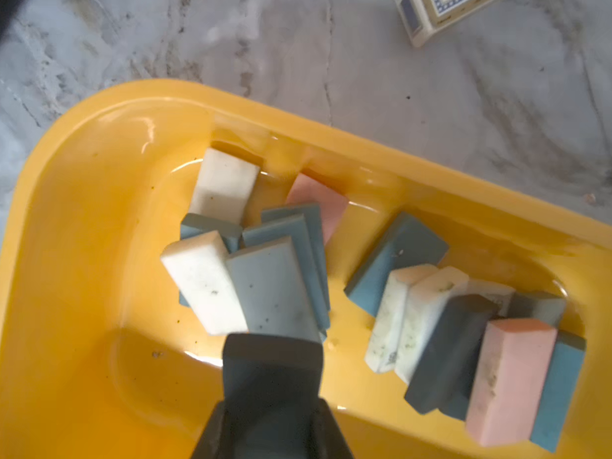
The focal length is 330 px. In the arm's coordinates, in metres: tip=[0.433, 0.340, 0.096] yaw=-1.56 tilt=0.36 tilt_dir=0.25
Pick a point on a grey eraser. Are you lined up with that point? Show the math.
Grey eraser: pixel (272, 364)
Where the gripper would land: (273, 418)
Gap right in the image ≈ 0.001 m
Gap up in the image ≈ 0.022 m
Image right, in the arm's axes = (cos(yaw), sin(yaw)) = (cos(-1.56), sin(-1.56)) = (0.011, -1.000)
Image up, in the arm's axes = (-sin(yaw), cos(yaw)) = (1.000, 0.011)
Move = gap right * image right + gap up * image up = 0.001 * (0.011, -1.000) + 0.022 * (1.000, 0.011) = (0.022, -0.001) m
New position = tip + move = (0.433, 0.340) + (0.022, -0.001) = (0.455, 0.339) m
Distance to move = sqrt(0.022^2 + (-0.001)^2) = 0.022 m
Lined up (within 0.02 m)? 0.022 >= 0.02, so no
